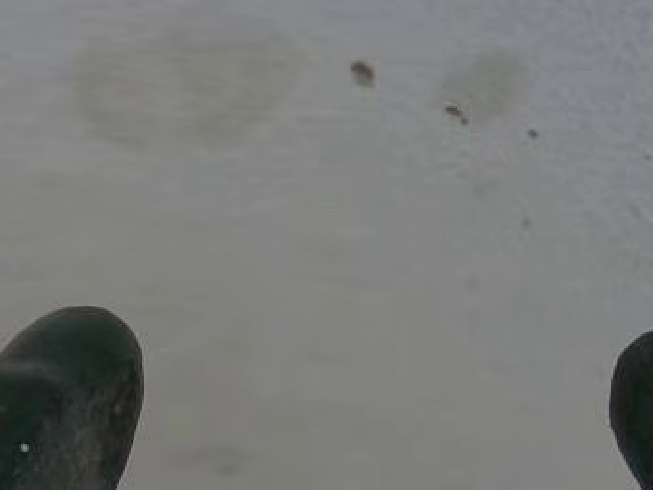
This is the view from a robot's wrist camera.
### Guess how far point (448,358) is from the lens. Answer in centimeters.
It's about 29.9 centimeters away.

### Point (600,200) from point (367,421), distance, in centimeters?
About 12.6 centimeters, straight-line.

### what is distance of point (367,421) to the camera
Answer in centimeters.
About 31.6 centimeters from the camera.

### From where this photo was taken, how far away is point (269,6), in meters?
The depth is 0.246 meters.

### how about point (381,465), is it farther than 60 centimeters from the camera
No.

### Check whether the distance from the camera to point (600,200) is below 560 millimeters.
Yes.

